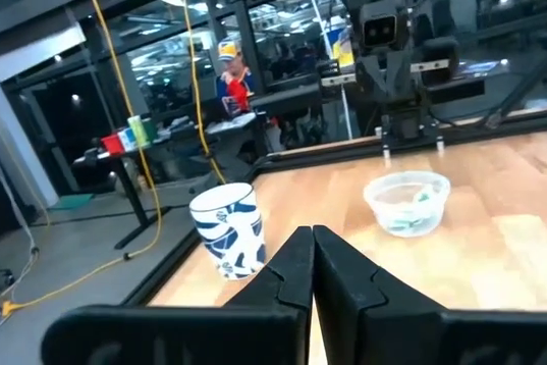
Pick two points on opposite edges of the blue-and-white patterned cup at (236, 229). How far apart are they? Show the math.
True span: about 7.6 cm
Endpoints: (203, 241), (261, 222)
Apparent span = sqrt((261 - 203)^2 + (241 - 222)^2) = 61 px
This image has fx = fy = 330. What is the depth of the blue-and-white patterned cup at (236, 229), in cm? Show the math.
Distance = focal length * true span / apparent span = 330 * 7.6 / 61 = 41.1 cm
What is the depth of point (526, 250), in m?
0.344
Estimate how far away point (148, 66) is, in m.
3.704
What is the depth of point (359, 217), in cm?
50.3
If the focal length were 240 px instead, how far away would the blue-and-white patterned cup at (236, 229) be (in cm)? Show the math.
Distance = focal length * true span / apparent span = 240 * 7.6 / 61 = 29.9 cm
